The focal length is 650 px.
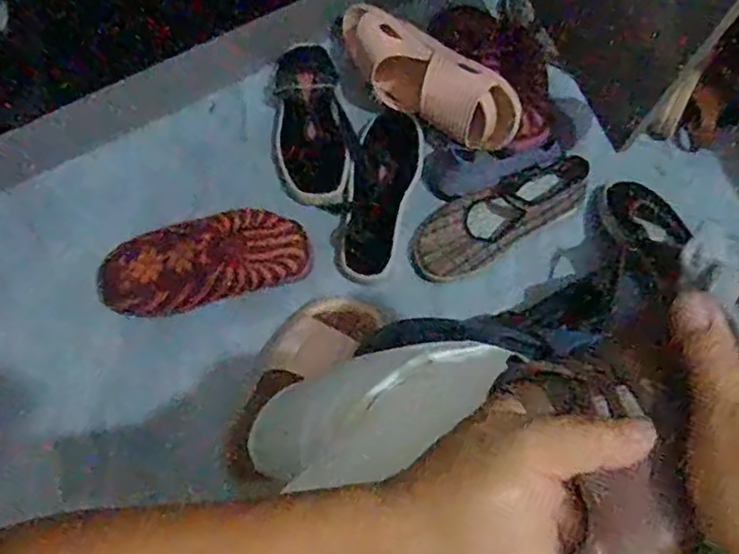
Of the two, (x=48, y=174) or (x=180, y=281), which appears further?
(x=48, y=174)

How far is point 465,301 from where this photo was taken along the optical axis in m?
0.750

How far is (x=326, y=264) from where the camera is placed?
0.770 meters

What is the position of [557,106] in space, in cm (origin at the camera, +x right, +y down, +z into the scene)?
(23.3, -21.2, 79.3)

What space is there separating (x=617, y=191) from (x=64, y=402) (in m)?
0.681

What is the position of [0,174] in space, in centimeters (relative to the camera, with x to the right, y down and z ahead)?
(-43.0, -12.0, 75.9)

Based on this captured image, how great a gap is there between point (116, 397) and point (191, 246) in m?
0.195

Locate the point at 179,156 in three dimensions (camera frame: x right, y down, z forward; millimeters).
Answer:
(-242, -154, 827)

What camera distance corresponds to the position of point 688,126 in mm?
818

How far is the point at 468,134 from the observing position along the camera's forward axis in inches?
29.87

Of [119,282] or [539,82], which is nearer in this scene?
[119,282]

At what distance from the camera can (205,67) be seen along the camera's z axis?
84.6 centimetres

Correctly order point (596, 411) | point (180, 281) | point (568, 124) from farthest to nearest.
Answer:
point (568, 124), point (180, 281), point (596, 411)

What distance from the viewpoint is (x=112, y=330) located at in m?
0.761

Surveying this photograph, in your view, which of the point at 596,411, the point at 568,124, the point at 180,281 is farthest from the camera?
the point at 568,124

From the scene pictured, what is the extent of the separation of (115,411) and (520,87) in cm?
62.5

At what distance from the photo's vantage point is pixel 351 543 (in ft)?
0.838

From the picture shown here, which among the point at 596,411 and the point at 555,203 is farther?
the point at 555,203

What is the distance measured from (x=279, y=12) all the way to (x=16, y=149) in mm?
374

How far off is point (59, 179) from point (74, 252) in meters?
0.096

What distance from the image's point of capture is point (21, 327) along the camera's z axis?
2.457 feet

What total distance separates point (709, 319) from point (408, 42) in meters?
0.614

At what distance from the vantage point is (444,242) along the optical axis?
775 mm
